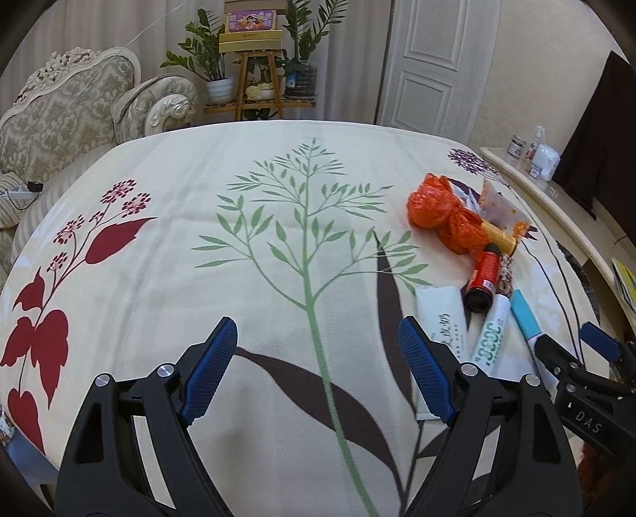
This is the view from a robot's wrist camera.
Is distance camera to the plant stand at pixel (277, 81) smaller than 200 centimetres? yes
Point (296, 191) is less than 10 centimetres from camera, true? no
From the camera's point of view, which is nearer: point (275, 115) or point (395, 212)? point (395, 212)
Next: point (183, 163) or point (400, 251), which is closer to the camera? point (400, 251)
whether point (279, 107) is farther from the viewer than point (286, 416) yes
